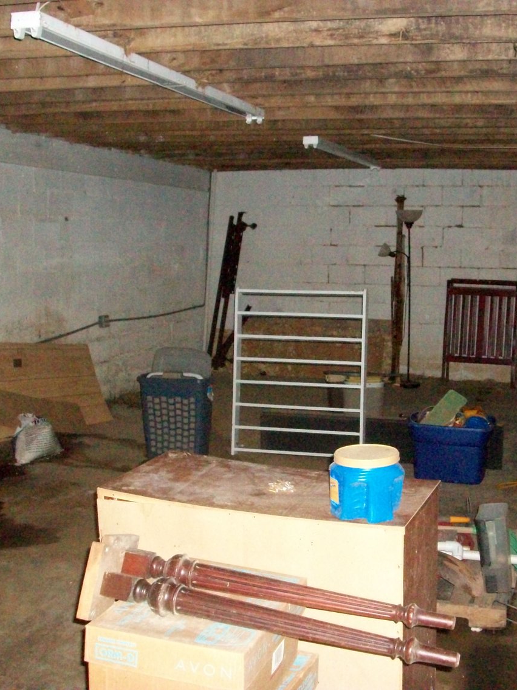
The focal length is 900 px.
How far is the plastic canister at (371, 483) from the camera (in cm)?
197.2
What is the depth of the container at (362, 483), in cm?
197.2
